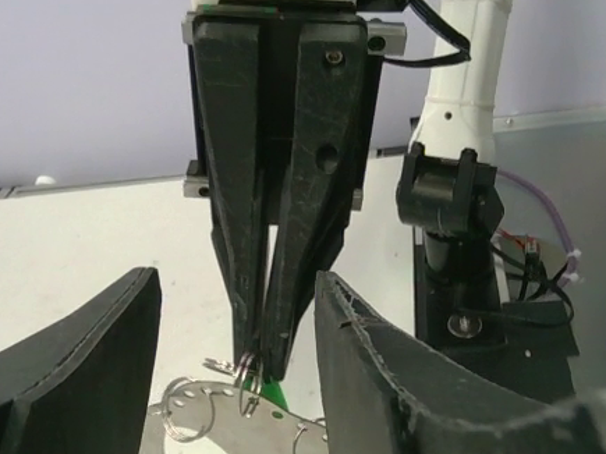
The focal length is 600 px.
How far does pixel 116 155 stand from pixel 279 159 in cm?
80.4

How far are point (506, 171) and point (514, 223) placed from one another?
0.295 ft

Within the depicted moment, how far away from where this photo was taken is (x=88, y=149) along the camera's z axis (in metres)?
0.977

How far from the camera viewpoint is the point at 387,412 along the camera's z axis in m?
0.068

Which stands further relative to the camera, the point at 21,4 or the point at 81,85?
the point at 81,85

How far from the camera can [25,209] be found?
0.930m

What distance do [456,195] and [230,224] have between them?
1.136 ft

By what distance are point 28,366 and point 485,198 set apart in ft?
1.630

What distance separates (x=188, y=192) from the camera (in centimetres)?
27.3

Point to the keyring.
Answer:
(170, 428)

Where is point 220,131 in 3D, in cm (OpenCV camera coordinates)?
(-2.9, -3.3, 20.9)

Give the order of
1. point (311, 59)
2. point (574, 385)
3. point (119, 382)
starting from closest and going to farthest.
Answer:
point (119, 382) < point (311, 59) < point (574, 385)

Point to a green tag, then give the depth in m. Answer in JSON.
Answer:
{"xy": [270, 393], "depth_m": 0.216}

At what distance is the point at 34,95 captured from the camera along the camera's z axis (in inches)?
36.45

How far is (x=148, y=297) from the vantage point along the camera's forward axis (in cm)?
13.2

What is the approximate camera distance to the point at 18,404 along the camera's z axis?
0.066 meters

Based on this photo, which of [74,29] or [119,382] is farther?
[74,29]

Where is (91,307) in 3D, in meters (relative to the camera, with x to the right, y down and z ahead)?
(-0.040, 0.015, 0.112)

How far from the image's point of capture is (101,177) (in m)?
1.012
